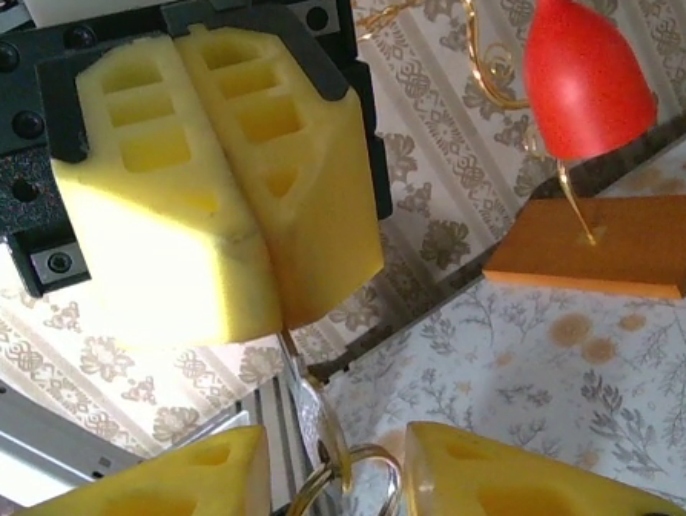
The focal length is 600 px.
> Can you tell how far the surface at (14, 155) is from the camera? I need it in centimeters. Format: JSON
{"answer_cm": 13.5}
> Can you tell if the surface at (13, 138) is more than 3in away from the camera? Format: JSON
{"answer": true}
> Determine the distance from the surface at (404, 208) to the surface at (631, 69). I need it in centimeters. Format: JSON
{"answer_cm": 35.0}
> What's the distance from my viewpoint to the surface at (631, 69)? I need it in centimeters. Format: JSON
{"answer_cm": 41.8}
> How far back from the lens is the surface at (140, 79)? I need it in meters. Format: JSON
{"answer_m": 0.108}
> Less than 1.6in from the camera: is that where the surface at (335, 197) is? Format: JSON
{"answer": false}
